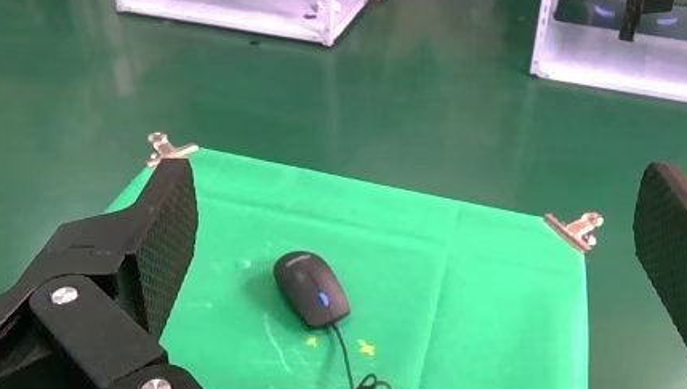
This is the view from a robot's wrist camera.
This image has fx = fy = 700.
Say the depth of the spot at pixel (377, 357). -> The depth is 69.6 centimetres.
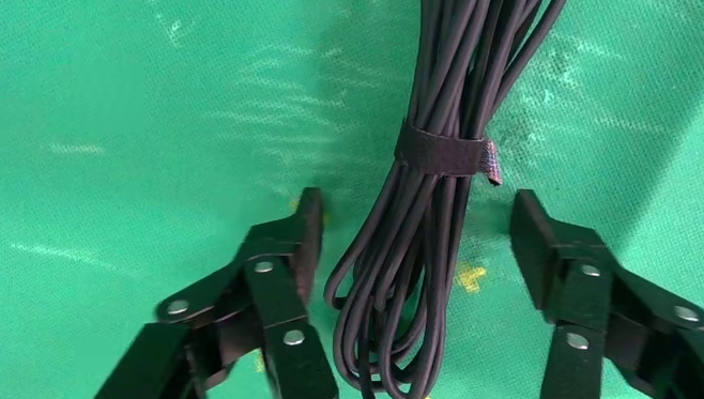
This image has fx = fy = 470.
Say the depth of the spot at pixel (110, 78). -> The depth is 15.9 centimetres.
